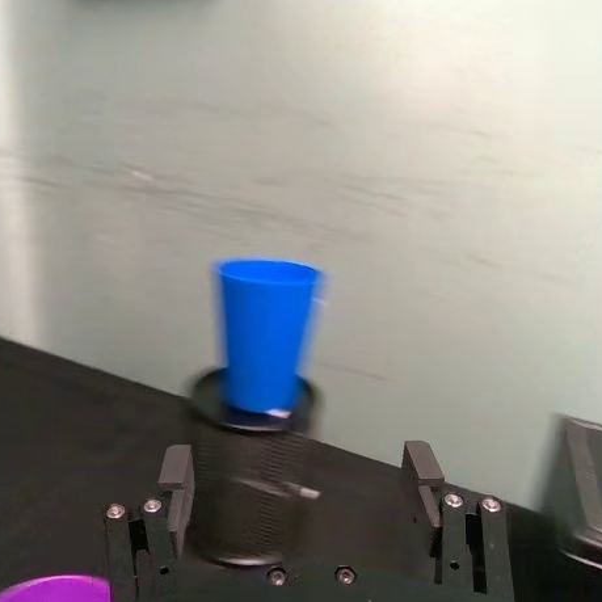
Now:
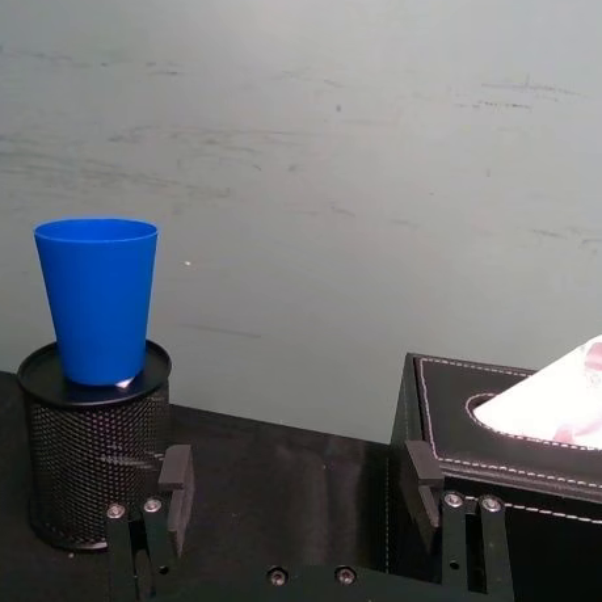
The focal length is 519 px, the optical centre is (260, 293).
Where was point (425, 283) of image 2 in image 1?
[574, 342]
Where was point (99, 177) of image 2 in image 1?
[246, 216]
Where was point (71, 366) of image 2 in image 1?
[234, 392]
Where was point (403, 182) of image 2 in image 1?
[554, 236]
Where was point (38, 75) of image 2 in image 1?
[202, 124]
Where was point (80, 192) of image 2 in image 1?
[228, 228]
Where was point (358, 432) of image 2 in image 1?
[486, 492]
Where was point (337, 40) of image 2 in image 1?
[491, 92]
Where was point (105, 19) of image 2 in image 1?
[266, 74]
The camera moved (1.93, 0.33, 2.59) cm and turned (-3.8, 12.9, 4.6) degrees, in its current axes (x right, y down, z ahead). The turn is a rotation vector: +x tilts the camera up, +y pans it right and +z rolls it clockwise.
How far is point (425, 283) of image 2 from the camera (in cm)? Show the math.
Same point in image 1: (574, 342)
Lens distortion: small
Corrected for the turn = (574, 342) rotated by (3.8, -12.9, -4.6) degrees = (432, 286)
Shift in x = 432 - 425 = 7 px, too small to triangulate
Depth by eye ≈ 61.9 cm
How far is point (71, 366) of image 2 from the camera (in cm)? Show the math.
Same point in image 1: (234, 392)
Lens distortion: small
Corrected for the turn = (234, 392) rotated by (3.8, -12.9, -4.6) degrees = (121, 366)
Shift in x = 121 - 71 = 50 px
Pixels from centre = 121 - 260 = -139 px
Depth = (focal length · move right - pixels from centre · move ahead) / shift = (519 · 1.93 - (-139) · 2.59) / 50 = (1001.67 - (-360.01)) / 50 = 1361.68 / 50 = 27.2 cm
